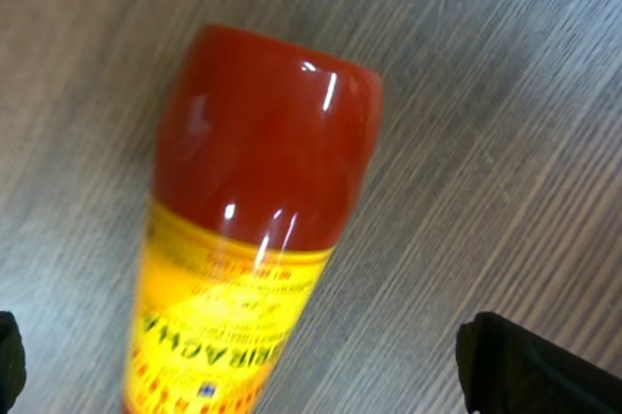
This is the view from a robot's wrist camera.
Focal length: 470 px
In 3D, how far are the fingertips from the bottle near (270, 121)?
around 2.0 inches
